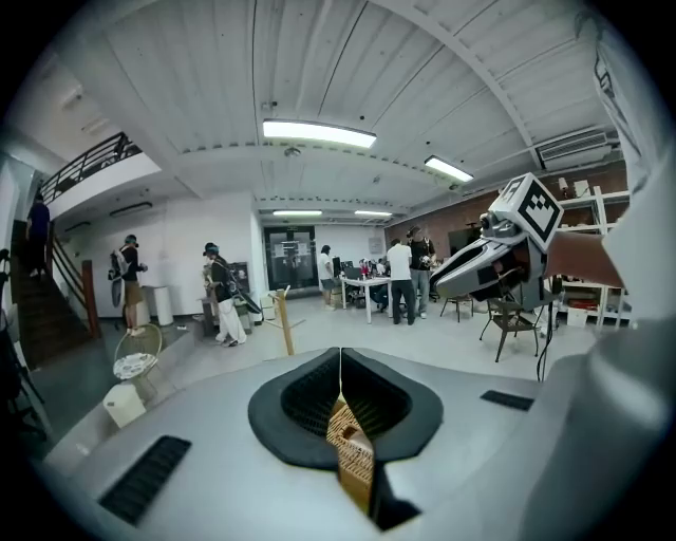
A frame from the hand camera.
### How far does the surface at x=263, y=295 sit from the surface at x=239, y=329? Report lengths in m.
~1.34 meters

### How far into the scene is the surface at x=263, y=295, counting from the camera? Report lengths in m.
~3.43 meters

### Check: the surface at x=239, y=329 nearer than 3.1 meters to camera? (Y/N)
Y

